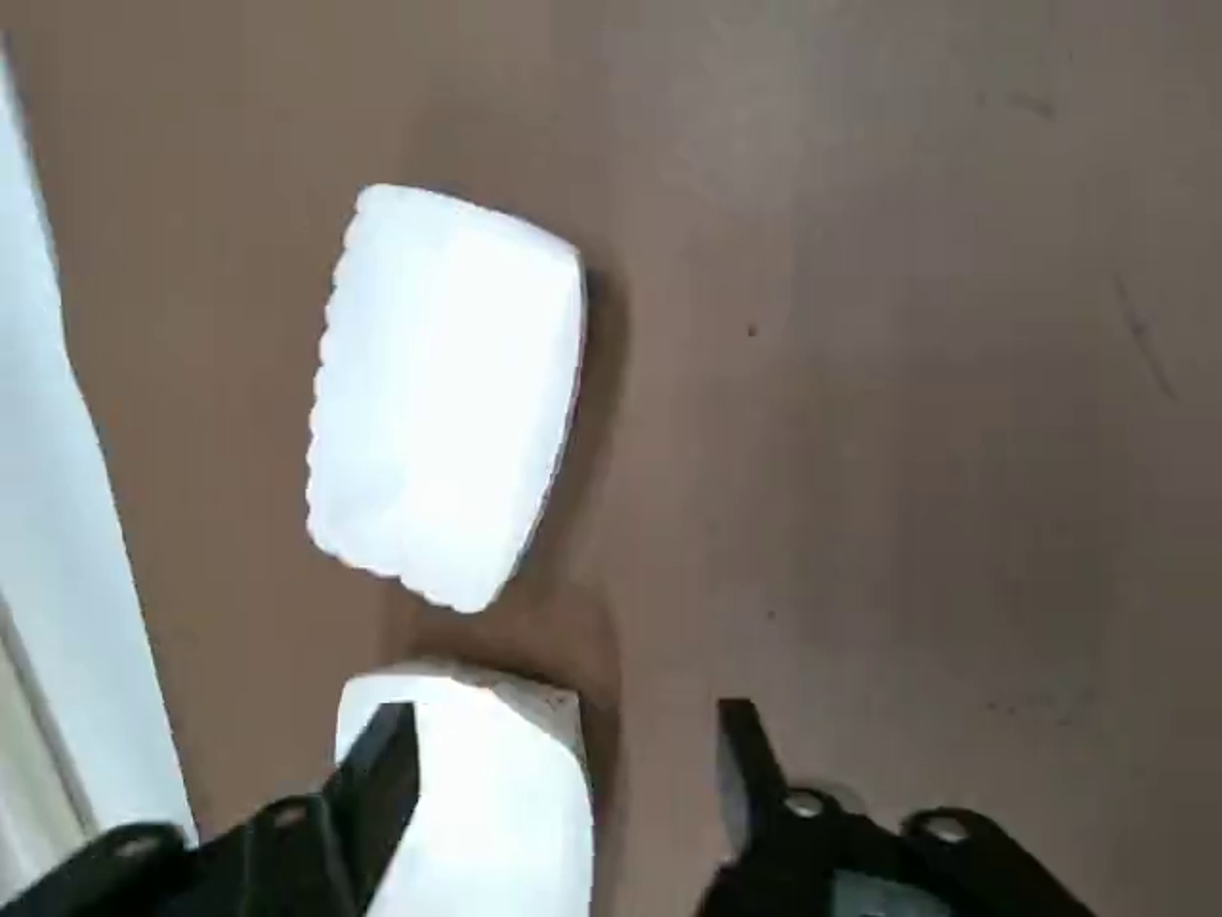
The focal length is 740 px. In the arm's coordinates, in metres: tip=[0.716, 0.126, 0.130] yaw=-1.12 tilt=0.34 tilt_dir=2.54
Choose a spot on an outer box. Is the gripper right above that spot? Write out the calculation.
Outer box: pixel (480, 784)
Spot straight below the gripper: (690, 522)
Error right in the picture ≈ -0.071 m
Error up in the picture ≈ -0.100 m
Picture right, in the arm's axes = (cos(yaw), sin(yaw)) = (cos(-1.12), sin(-1.12)) = (0.436, -0.900)
Picture up, in the arm's axes = (-sin(yaw), cos(yaw)) = (0.900, 0.436)
Move = error right · picture right + error up · picture up = -0.071 · (0.436, -0.900) + (-0.100) · (0.900, 0.436) = (-0.121, 0.020) m
Target = tip + move = (0.716, 0.126) + (-0.121, 0.020) = (0.595, 0.146) m
Length of the move = √((-0.121)² + 0.020²) = 0.123 m
Lined up (within 0.02 m)? 0.123 ≥ 0.02, so no
